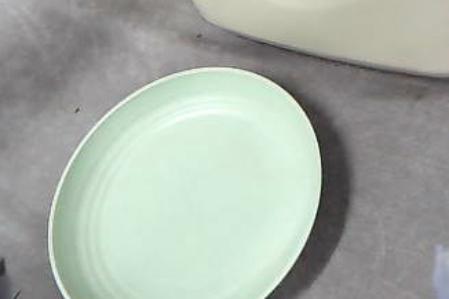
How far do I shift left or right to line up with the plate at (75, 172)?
11 centimetres left
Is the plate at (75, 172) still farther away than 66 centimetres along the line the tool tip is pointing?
no
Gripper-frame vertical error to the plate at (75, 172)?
10 centimetres down
